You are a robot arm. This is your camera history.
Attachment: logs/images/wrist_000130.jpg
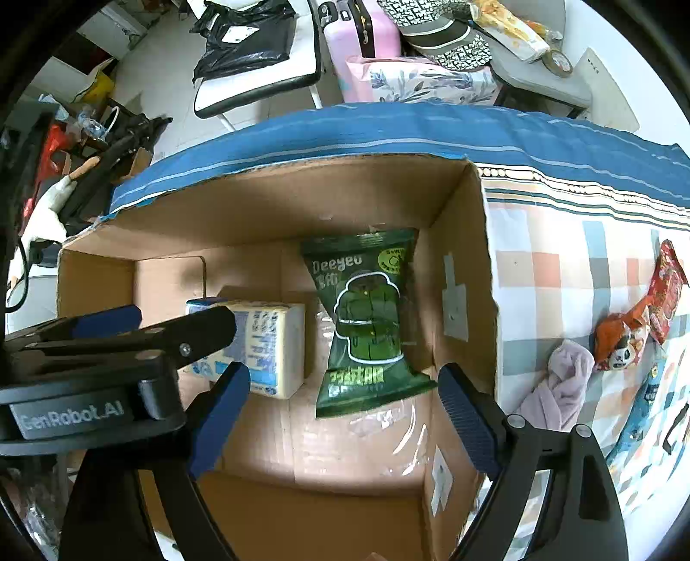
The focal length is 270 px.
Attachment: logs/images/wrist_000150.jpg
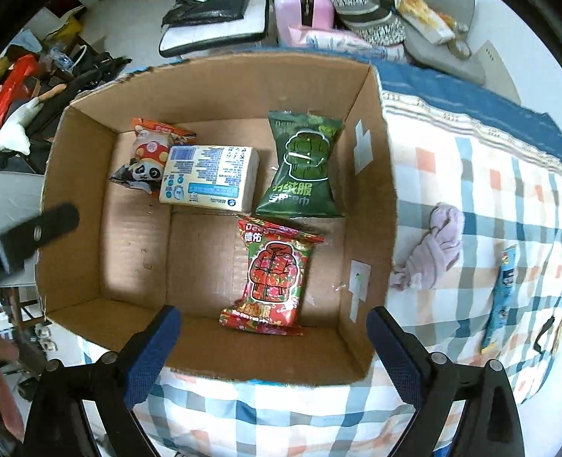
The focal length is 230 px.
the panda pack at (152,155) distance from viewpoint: 20.4cm
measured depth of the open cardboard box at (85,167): 21.2cm
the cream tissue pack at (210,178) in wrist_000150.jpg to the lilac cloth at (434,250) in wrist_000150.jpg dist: 23.6cm
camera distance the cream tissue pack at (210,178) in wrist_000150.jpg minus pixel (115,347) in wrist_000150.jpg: 6.6cm
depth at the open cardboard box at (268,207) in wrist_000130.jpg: 14.3cm
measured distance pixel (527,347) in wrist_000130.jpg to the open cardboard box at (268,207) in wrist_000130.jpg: 21.9cm
